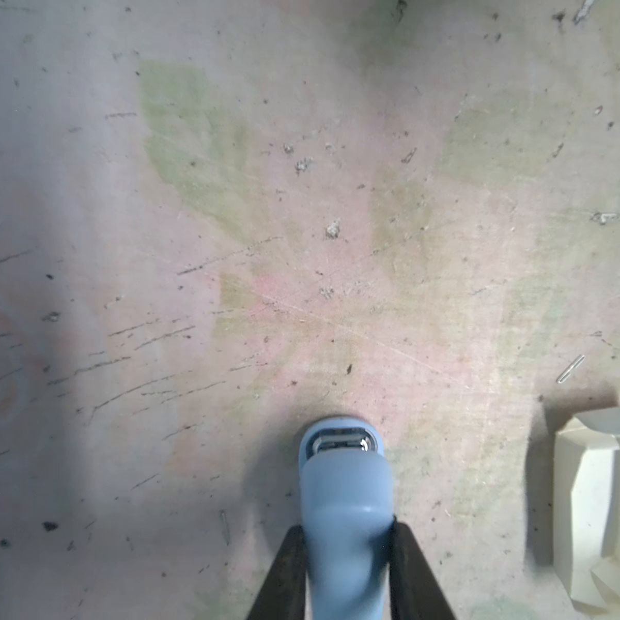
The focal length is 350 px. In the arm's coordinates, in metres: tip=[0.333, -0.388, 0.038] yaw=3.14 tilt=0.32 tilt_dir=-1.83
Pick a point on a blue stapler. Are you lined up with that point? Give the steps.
Blue stapler: pixel (344, 483)
Where the gripper would land: (342, 540)
Offset right in the image: about 0.000 m
Offset up in the image: about 0.016 m
Image right, in the arm's axes = (cos(yaw), sin(yaw)) = (cos(3.14), sin(3.14)) = (-1.000, 0.002)
Image up, in the arm's axes = (-sin(yaw), cos(yaw)) = (-0.002, -1.000)
Move = offset right * image right + offset up * image up = 0.000 * (-1.000, 0.002) + 0.016 * (-0.002, -1.000) = (0.000, -0.016) m
Target = tip + move = (0.333, -0.388) + (0.000, -0.016) = (0.333, -0.404) m
Length of the move = sqrt(0.000^2 + (-0.016)^2) = 0.016 m
Lined up (within 0.02 m)? 0.016 < 0.02, so yes
